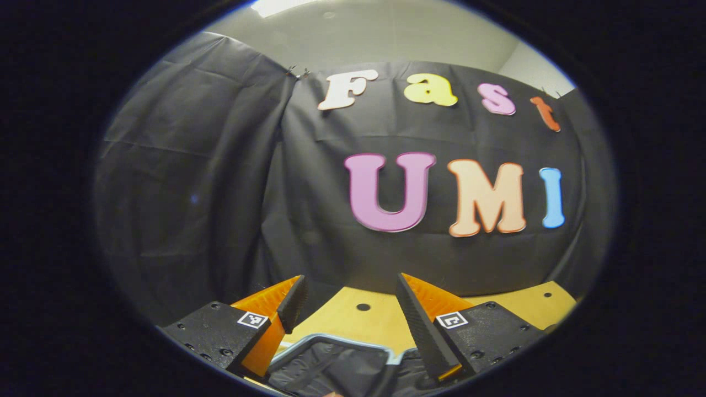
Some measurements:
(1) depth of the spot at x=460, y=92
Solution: ~0.512 meters.
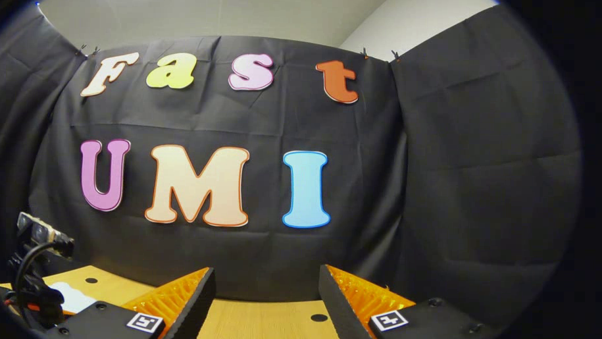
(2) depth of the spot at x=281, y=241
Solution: ~0.714 meters.
